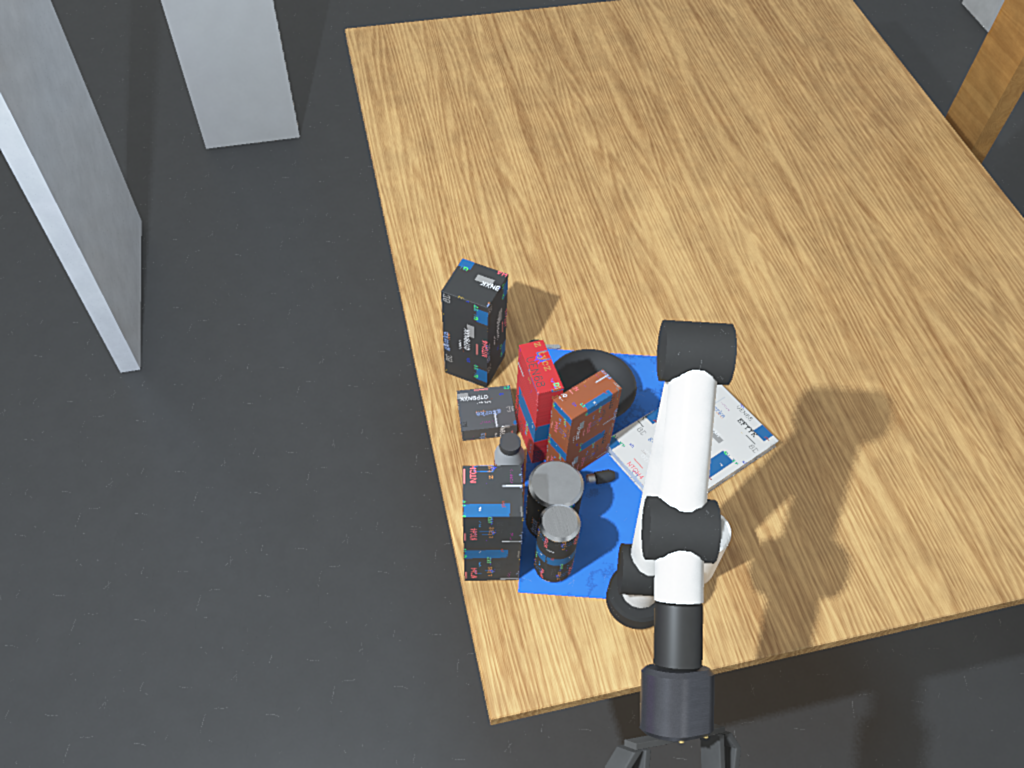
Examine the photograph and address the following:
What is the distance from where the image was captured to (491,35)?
6.518 ft

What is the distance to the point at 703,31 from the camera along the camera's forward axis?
2.020 meters

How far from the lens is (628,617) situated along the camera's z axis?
1184 mm

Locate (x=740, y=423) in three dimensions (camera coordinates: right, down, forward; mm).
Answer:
(348, 60, 1385)

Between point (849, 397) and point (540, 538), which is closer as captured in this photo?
point (540, 538)

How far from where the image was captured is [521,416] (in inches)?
53.06

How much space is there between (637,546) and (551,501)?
0.142 meters

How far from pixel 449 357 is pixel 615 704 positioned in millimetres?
851

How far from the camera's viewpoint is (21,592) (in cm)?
191.5

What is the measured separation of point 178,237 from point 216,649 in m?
1.210

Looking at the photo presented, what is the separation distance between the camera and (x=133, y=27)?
10.166ft

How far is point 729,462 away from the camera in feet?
4.408

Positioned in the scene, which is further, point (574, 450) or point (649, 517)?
point (574, 450)

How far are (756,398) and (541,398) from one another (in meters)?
0.411

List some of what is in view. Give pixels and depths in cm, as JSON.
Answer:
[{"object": "box", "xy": [492, 521], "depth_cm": 110.1}]

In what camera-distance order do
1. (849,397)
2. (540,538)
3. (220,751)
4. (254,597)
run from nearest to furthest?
(540,538), (849,397), (220,751), (254,597)

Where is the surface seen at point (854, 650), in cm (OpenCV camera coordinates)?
(71.5, 55.7, 189.7)

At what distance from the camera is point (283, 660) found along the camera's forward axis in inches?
72.76
